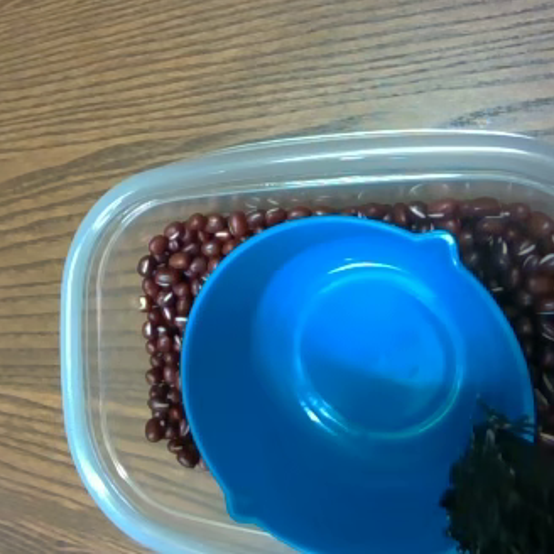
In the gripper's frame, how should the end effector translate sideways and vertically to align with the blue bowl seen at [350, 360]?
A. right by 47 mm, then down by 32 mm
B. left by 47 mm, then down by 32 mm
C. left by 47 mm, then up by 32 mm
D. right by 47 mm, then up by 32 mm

A

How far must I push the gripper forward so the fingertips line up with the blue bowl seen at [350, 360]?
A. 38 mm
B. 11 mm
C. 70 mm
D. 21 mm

C

